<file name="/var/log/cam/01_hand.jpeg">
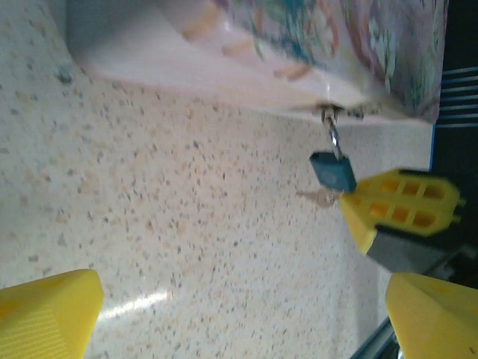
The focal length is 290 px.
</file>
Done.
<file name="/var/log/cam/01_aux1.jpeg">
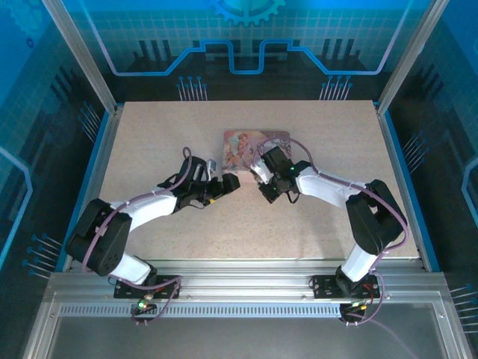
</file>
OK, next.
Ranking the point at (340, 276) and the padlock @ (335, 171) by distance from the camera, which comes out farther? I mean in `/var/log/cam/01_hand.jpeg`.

point at (340, 276)

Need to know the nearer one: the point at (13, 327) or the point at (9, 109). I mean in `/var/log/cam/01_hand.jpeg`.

point at (13, 327)

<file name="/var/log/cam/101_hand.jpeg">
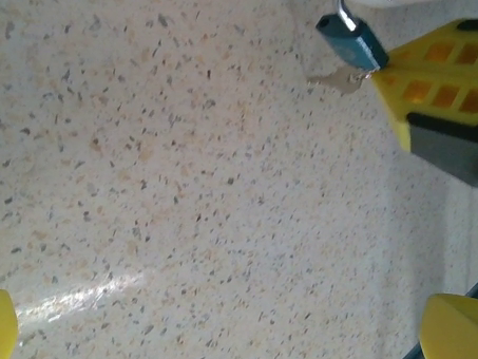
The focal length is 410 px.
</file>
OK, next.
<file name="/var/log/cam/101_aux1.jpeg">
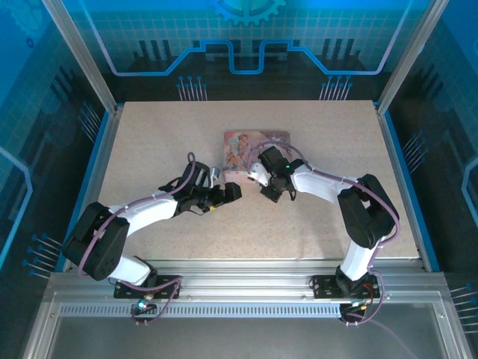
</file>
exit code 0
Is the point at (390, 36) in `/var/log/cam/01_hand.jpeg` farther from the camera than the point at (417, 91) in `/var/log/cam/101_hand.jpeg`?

No

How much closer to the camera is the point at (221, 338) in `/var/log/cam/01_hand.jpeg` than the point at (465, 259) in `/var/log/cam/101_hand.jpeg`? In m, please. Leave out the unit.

0.270

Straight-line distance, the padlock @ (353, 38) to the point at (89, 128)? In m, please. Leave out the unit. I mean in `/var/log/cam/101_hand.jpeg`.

0.109

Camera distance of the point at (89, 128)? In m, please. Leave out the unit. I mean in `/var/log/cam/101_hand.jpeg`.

0.133

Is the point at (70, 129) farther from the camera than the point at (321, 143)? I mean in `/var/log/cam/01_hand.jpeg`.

No

